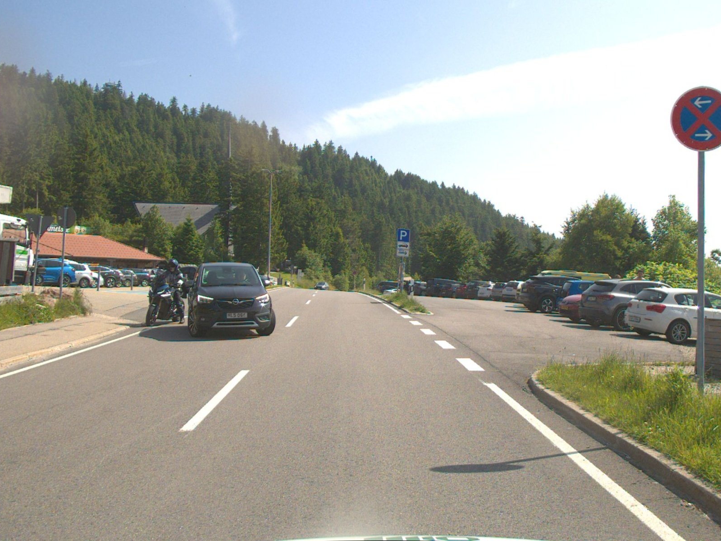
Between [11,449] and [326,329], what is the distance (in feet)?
39.6

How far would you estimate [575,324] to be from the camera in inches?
922

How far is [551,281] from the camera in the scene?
104 feet

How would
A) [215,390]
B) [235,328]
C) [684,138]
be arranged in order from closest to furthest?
[684,138] < [215,390] < [235,328]

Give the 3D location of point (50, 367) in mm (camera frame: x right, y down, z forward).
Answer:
(-4820, 1435, 11480)

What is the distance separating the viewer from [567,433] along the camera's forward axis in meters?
6.88

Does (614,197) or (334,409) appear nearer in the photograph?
(334,409)

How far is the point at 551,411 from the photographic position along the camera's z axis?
783 centimetres

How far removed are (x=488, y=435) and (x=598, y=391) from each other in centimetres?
169

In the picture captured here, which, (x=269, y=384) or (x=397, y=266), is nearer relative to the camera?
(x=269, y=384)

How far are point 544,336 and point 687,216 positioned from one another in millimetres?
43601

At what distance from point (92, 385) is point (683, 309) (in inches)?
619

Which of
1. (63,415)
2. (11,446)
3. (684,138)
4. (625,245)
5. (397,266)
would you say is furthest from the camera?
(625,245)

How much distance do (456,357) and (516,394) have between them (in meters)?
3.69

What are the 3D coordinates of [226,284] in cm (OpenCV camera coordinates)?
(-302, 30, 1652)

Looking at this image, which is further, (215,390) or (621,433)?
(215,390)

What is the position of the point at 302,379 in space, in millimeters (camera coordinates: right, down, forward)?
(-805, 1442, 10175)

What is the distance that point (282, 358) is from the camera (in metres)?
12.3

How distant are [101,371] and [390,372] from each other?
4.34m

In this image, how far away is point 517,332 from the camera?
1856 cm

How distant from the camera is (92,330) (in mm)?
16902

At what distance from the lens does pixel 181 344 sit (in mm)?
14849

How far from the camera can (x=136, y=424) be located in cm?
731
